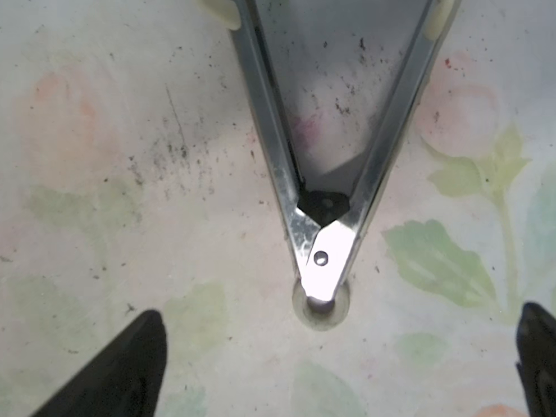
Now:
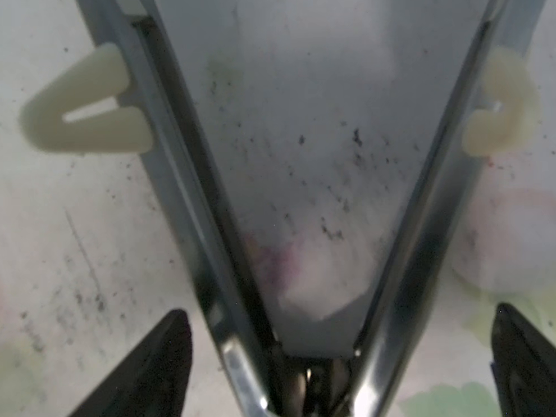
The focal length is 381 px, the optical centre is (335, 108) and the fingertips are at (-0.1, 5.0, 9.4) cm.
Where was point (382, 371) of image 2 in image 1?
[369, 184]
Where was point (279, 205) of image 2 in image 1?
[308, 88]
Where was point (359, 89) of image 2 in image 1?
[364, 11]
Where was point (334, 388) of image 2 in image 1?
[340, 204]
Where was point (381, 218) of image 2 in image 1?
[375, 100]
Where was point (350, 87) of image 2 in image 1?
[359, 10]
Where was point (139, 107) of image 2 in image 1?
[235, 1]
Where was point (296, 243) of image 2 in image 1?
[318, 115]
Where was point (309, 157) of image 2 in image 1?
[330, 56]
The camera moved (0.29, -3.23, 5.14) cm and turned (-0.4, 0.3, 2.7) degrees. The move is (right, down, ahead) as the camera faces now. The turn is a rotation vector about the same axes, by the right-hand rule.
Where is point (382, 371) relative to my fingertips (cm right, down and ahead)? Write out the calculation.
In image 1: (369, 184)
Lens distortion: small
Corrected for the turn = (369, 184) rotated by (0.4, -0.3, -2.7) degrees = (370, 180)
Parallax in y = 180 - 371 = -191 px
Pixels from centre = 180 - 108 = 72 px
Depth = (focal length * move down - pixels from centre * move ahead) / parallax = (381 * (-3.23) - 72 * 5.14) / (-191) = (-1230.63 - 370.08) / (-191) = -1600.71 / (-191) = 8.4 cm
Right of the camera ≈ 1.0 cm
Down from the camera ≈ 5.4 cm
From the fingertips = (right, down, depth) - fingertips = (1.0, 5.4, 8.4) - (-0.1, 5.0, 9.4) = (1.1, 0.4, -1.0) cm
Between the fingers? yes
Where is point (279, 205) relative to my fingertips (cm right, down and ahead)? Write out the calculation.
In image 1: (308, 88)
Lens distortion: small
Corrected for the turn = (308, 88) rotated by (0.4, -0.3, -2.7) degrees = (305, 87)
Parallax in y = 87 - 205 = -118 px
Pixels from centre = 87 - 108 = -21 px
Depth = (focal length * move down - pixels from centre * move ahead) / parallax = (381 * (-3.23) - (-21) * 5.14) / (-118) = (-1230.63 - (-107.94)) / (-118) = -1122.69 / (-118) = 9.5 cm
Right of the camera ≈ -1.4 cm
Down from the camera ≈ 2.2 cm
From the fingertips = (right, down, depth) - fingertips = (-1.4, 2.2, 9.5) - (-0.1, 5.0, 9.4) = (-1.3, -2.8, 0.1) cm
Between the fingers? no
